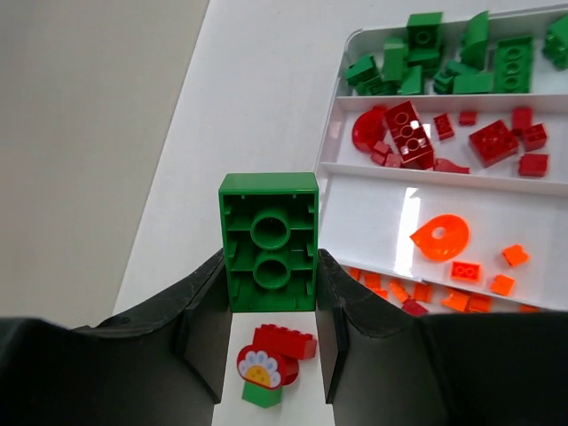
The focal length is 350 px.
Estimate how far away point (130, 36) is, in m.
0.502
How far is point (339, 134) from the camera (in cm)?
41.6
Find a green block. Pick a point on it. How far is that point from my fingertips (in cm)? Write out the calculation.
Where the fingertips would meet: at (272, 255), depth ≈ 14.9 cm
Green block: at (257, 395), depth ≈ 36.4 cm
Ahead = object depth − fingertip depth = 36.4 − 14.9 = 21.5 cm
Right of the fingertips ≈ -2.4 cm
Down from the fingertips ≈ 17.1 cm
Distance = √(ahead² + right² + down²) = √(21.5² + (-2.4)² + 17.1²) = 27.6 cm
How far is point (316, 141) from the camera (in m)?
0.446
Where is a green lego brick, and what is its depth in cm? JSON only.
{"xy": [513, 52], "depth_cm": 34.1}
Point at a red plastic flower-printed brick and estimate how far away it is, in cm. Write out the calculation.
Location: (296, 345)
Edges: (281, 354), (288, 329)
Apparent size = √((288 − 281)² + (354 − 329)²) = 26 px
Real size ≈ 2.6 cm
Depth = focal length × real size / apparent size = 350 × 2.6 / 26 = 35.0 cm
